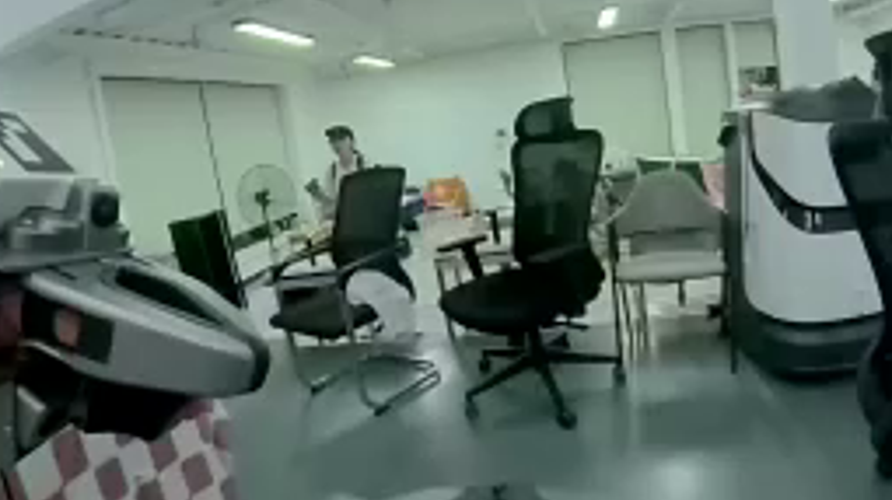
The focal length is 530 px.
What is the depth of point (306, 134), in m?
5.617
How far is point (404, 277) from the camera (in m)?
2.289
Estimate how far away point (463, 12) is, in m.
4.818
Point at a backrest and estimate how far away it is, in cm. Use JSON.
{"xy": [372, 201], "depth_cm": 235.8}
